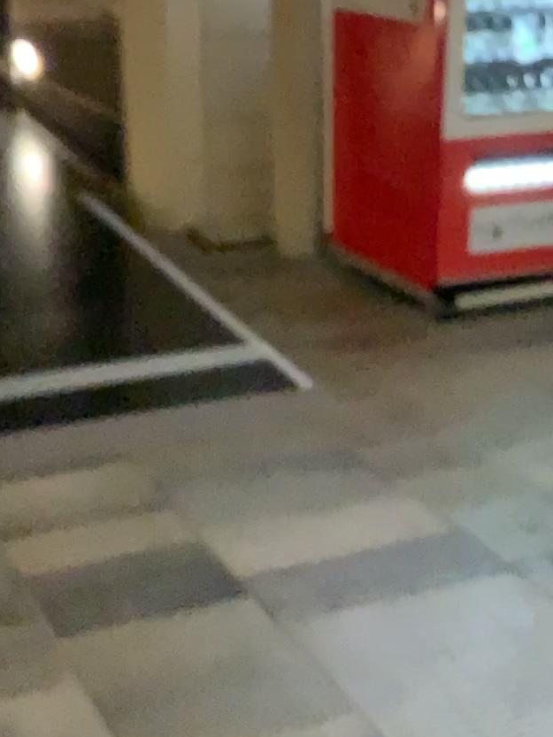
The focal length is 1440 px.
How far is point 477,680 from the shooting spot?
114 inches

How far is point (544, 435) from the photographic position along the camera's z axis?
416cm

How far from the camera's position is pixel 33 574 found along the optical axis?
3.38 metres

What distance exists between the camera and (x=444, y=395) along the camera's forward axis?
4.48 meters

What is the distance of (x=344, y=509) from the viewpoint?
3697mm

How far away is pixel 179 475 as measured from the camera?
390 centimetres

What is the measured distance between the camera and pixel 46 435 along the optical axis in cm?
418

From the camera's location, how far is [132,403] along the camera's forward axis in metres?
4.39

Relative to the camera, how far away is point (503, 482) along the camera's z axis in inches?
151
